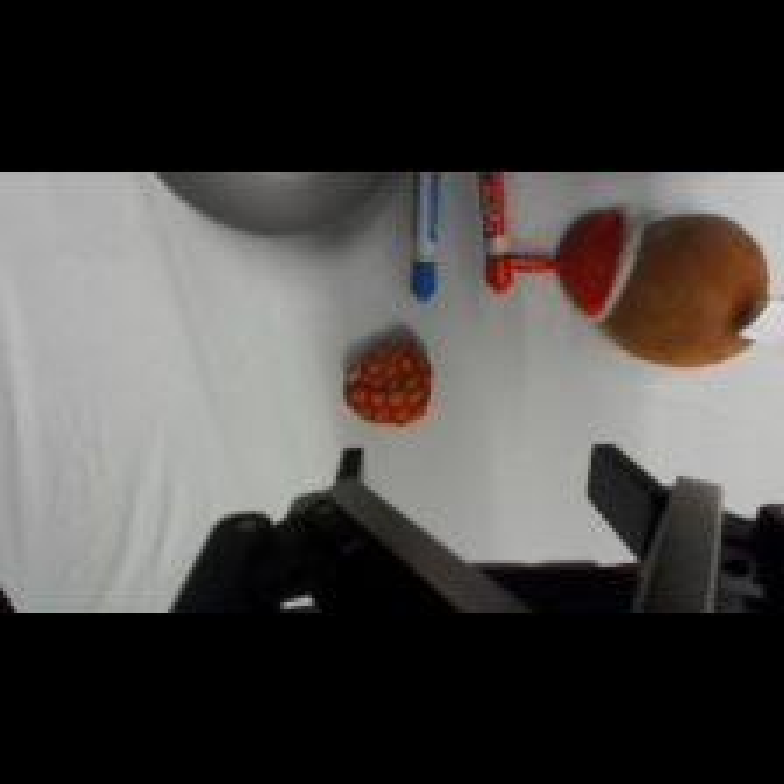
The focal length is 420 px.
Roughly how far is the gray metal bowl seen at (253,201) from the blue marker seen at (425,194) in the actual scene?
Approx. 12 centimeters.
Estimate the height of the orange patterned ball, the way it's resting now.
Approx. 5 centimeters.
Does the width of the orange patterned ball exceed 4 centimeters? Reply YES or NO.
YES.
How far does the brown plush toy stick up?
Approx. 8 centimeters.
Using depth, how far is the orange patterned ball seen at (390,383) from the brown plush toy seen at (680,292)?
Approx. 20 centimeters.
